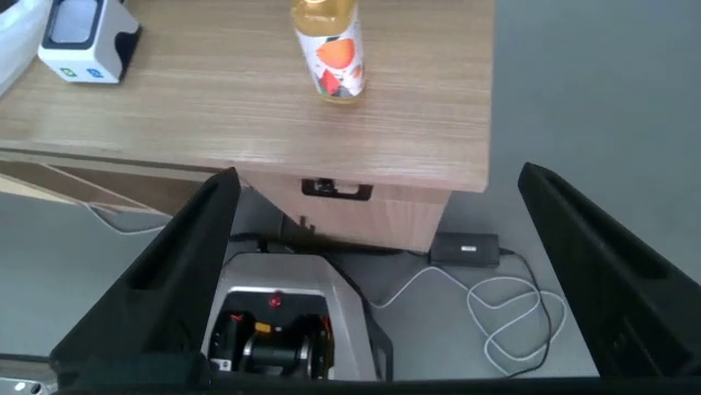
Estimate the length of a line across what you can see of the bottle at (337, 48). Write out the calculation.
Actual span: about 6.1 cm
Endpoints: (305, 53), (362, 46)
Span in pixels = sqrt((362 - 305)^2 + (53 - 46)^2) = 57 px
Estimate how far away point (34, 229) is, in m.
1.345
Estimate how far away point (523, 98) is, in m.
1.243
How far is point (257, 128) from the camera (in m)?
0.475
